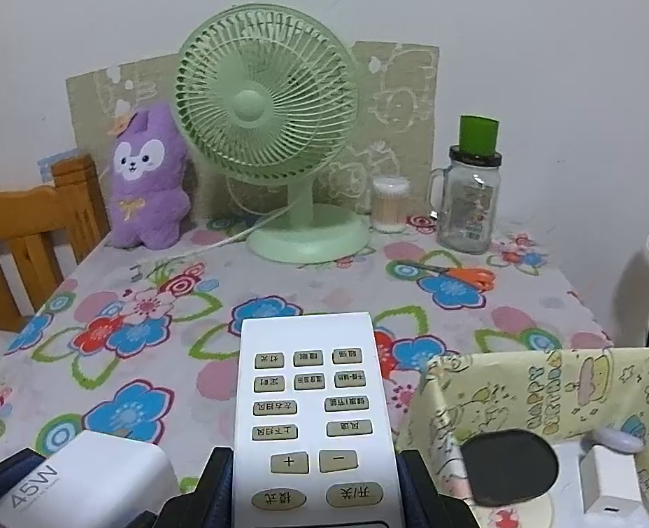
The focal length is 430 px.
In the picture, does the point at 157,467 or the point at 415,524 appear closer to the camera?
the point at 415,524

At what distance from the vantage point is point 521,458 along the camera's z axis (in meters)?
0.237

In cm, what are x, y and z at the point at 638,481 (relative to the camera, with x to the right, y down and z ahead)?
(24.2, 14.8, 23.0)

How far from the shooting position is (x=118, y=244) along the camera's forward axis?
2.054ft

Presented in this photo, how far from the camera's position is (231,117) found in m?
0.438

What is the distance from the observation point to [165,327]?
1.440ft

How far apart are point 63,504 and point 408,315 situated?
394 millimetres

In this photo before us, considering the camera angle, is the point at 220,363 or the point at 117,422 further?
the point at 220,363

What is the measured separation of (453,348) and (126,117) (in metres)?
0.581

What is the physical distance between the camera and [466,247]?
57.6cm

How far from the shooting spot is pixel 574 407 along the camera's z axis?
0.255 m

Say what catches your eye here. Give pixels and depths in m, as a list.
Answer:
- remote [314, 503]: 0.092 m

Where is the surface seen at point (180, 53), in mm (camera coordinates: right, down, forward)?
(-158, -247, 432)

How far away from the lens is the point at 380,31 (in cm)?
57.8

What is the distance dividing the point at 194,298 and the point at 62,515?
0.407 meters

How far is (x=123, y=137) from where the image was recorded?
598mm

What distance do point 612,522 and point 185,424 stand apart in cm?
34.1

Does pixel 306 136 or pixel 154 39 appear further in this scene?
pixel 154 39
